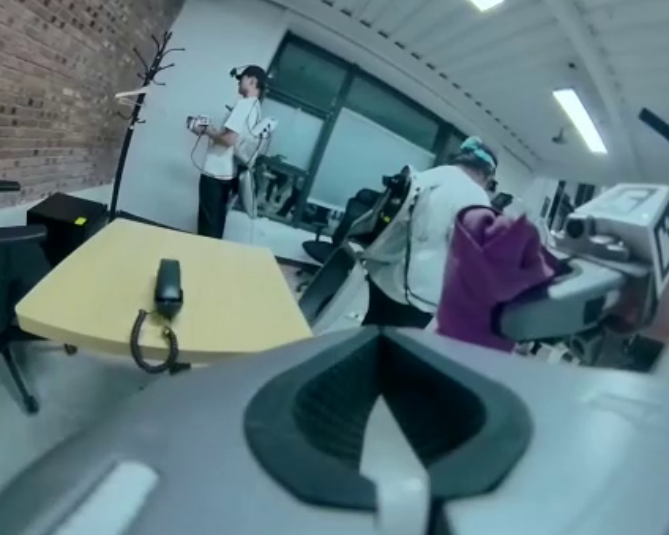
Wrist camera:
[INFO] pixel (283, 14) camera range: 1.67 m
[INFO] d(pixel (276, 199), pixel (368, 187)): 1.23 m
[INFO] closer to viewer pixel (368, 187) vs pixel (401, 19): pixel (401, 19)
[INFO] camera distance difference pixel (393, 119) vs pixel (166, 130): 0.73 m
[INFO] pixel (276, 199) observed depth: 2.93 m
[INFO] camera range to pixel (270, 231): 2.94 m
[INFO] dist pixel (283, 14) to pixel (166, 130): 1.75 m
[INFO] pixel (270, 231) → pixel (393, 119) length: 2.22 m
